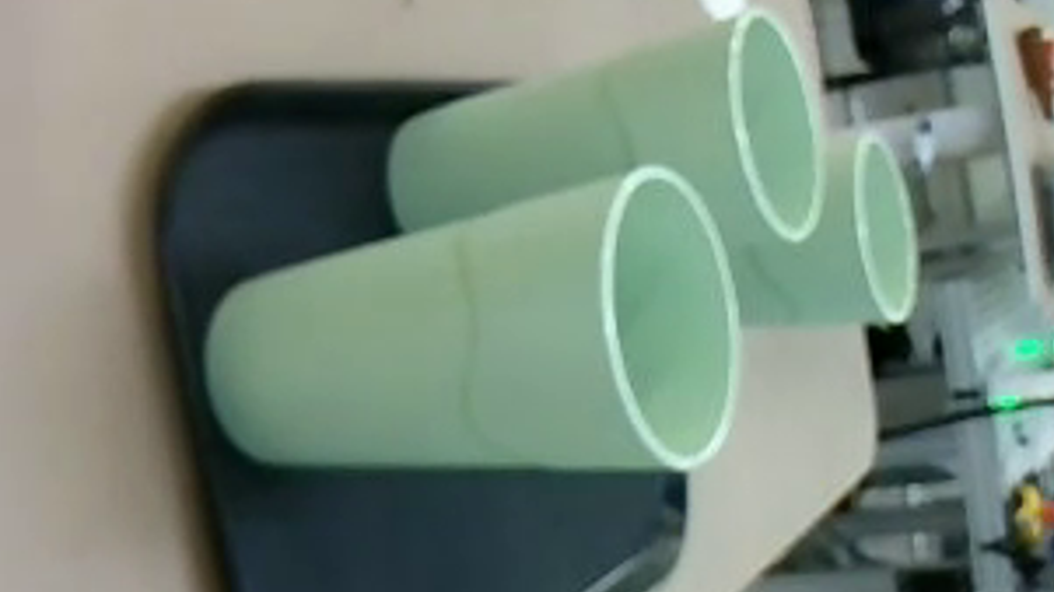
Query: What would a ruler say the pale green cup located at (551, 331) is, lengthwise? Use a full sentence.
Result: The actual length of the pale green cup located at (551, 331) is close to 172 millimetres.
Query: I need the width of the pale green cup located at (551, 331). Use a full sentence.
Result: The physical width of the pale green cup located at (551, 331) comes out to 71 millimetres.
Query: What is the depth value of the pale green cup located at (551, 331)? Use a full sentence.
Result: From the viewpoint of this photo, the pale green cup located at (551, 331) is 332 millimetres away.
